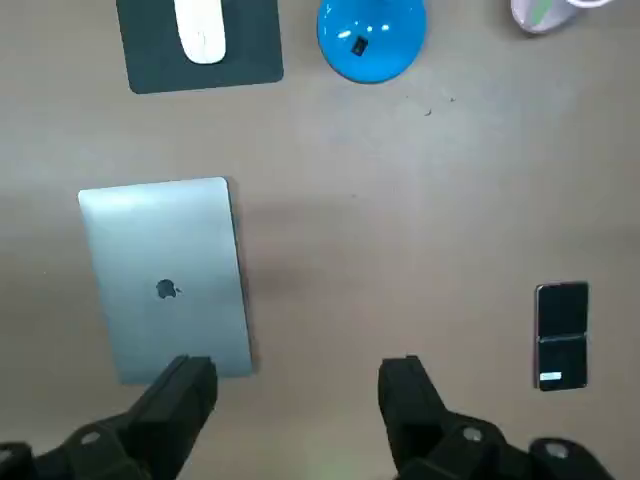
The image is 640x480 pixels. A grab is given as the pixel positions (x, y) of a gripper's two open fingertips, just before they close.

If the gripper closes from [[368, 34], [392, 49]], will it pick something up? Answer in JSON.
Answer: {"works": false, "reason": "misses"}

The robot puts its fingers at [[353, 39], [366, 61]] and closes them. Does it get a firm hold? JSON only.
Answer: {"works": true}

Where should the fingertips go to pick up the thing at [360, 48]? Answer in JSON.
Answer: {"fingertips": [[346, 44], [370, 58]]}

